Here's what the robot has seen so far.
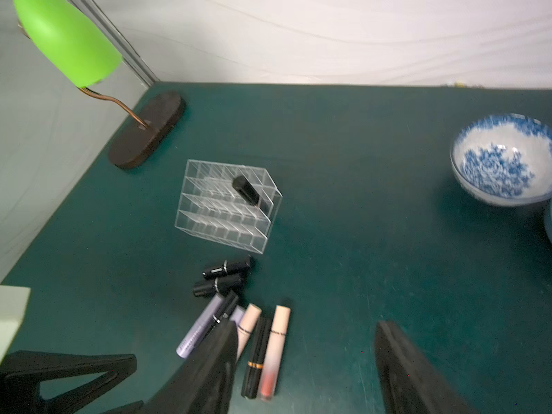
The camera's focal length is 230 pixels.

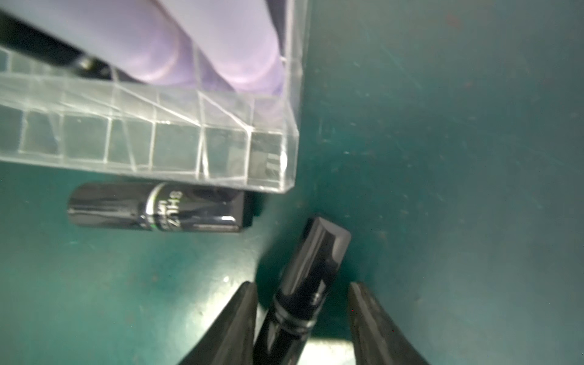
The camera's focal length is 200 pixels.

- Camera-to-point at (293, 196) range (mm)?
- about 102 millimeters
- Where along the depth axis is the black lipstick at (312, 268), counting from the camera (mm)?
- about 81 millimeters
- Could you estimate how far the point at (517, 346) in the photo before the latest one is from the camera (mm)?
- about 218 millimeters
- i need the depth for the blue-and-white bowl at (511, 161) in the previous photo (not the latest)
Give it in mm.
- about 271 millimeters
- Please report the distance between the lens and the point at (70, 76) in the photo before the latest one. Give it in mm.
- about 378 millimeters
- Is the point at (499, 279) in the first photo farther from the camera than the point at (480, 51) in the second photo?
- yes
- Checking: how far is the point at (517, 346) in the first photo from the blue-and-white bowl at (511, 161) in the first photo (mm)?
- about 207 millimeters
